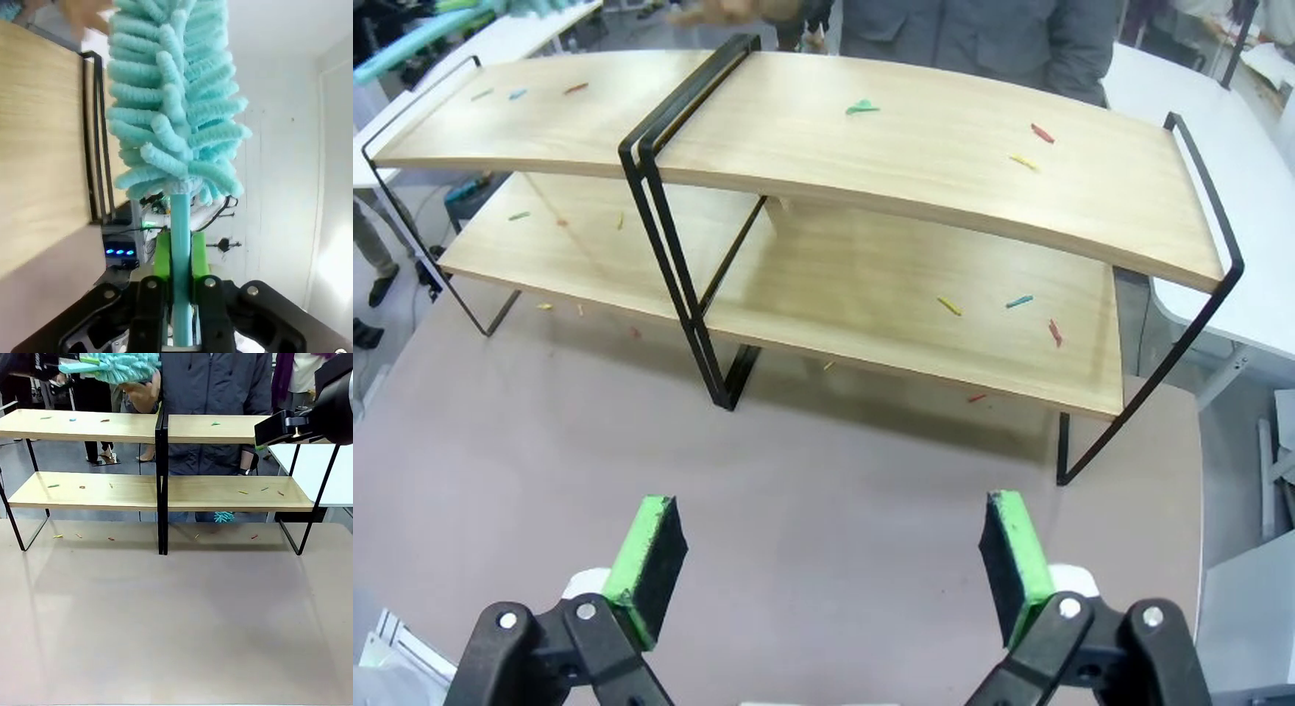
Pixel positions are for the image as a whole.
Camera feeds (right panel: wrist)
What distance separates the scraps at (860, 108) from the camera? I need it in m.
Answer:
0.366 m.
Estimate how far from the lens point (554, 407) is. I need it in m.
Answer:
0.623 m.
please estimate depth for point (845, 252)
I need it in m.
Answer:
0.533 m.
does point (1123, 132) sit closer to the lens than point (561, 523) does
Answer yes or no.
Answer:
Yes.
